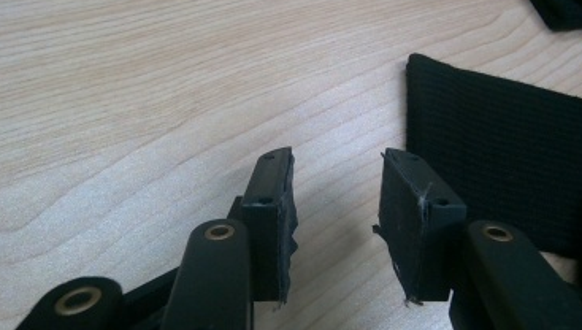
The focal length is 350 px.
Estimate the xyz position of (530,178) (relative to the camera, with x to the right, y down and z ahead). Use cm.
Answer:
(9.3, 0.5, 12.8)

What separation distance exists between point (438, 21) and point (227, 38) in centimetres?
10.1

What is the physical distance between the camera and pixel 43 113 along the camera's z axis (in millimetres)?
124

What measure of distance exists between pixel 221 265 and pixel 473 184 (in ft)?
0.342

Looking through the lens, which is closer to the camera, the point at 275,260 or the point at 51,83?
the point at 275,260

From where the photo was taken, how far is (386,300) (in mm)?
109

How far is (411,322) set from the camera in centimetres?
10.7

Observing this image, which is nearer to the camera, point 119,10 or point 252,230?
point 252,230

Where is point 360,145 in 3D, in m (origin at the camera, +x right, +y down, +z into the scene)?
(0.027, -0.008, 0.131)

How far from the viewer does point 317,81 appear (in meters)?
0.142

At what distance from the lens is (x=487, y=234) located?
0.213 feet

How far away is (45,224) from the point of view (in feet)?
0.359

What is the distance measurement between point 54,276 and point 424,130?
5.27 inches

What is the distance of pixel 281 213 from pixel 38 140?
97 millimetres

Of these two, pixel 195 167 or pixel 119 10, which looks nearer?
pixel 195 167

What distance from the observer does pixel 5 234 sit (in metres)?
0.107

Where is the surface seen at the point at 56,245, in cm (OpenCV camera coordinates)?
(-7.1, 2.4, 10.7)

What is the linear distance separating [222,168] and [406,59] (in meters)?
0.094

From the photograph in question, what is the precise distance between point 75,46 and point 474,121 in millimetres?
161

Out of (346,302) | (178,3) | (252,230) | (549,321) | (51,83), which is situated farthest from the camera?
(178,3)

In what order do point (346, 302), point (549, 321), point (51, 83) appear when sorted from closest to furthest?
point (549, 321), point (346, 302), point (51, 83)

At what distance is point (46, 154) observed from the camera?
0.119 m

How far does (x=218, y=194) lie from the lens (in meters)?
0.118
